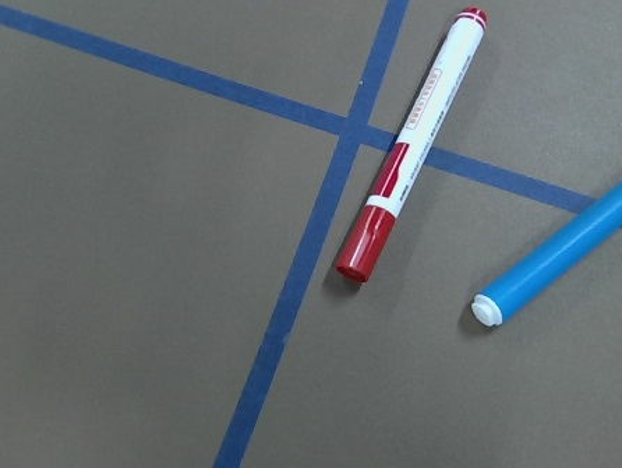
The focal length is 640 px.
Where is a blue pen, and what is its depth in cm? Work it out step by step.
Position in the image: (498, 302)
Opposite edges: (581, 214), (603, 241)
Span in pixels = √((603 − 581)² + (241 − 214)²) = 35 px
Physical span ≈ 1.5 cm
Depth = focal length × physical span ÷ span in pixels = 640 × 1.5 ÷ 35 = 27.4 cm
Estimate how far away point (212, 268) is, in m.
0.279
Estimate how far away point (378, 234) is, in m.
0.272
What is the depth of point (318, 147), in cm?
29.6
